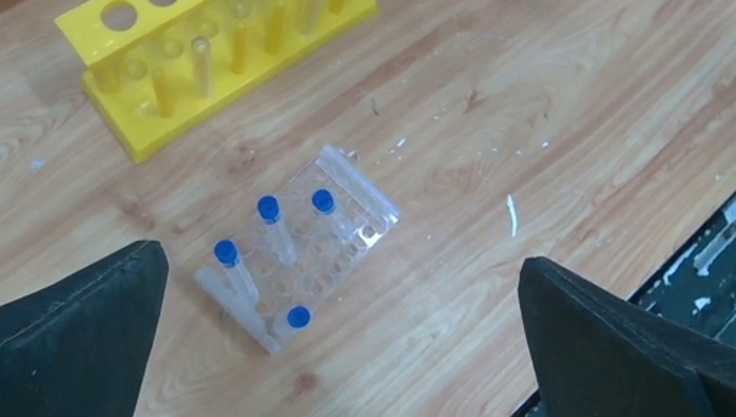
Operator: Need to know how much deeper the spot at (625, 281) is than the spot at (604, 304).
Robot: 40.0 cm
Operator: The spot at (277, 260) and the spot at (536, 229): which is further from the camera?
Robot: the spot at (536, 229)
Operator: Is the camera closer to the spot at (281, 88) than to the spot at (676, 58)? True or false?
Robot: true
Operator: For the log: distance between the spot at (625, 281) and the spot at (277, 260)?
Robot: 28.3 cm
